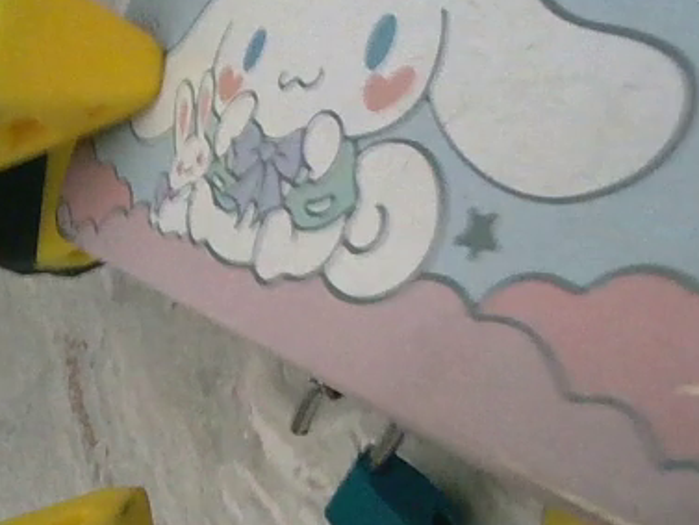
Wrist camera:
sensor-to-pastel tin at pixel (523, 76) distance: 3.0 inches
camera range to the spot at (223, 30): 5.4 inches
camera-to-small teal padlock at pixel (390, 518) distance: 5.6 inches
